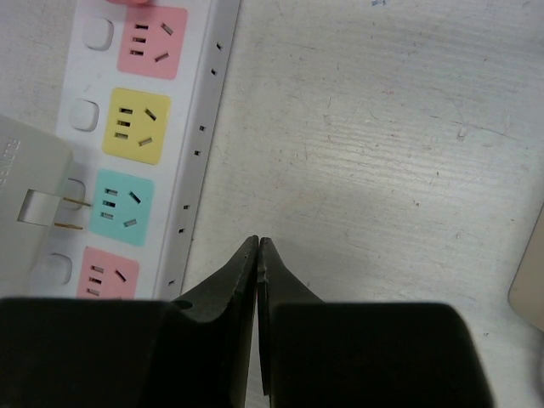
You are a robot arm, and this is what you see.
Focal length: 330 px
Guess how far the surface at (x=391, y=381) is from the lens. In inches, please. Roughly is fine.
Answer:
1 inch.
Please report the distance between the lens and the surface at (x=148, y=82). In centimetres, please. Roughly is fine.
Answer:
16 centimetres.
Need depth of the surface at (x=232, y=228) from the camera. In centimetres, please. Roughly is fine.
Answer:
19 centimetres.
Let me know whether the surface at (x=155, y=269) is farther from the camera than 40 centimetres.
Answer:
No.
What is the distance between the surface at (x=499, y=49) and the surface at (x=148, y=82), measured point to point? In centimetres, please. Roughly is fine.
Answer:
17 centimetres.
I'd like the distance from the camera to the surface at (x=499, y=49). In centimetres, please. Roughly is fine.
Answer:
15 centimetres.
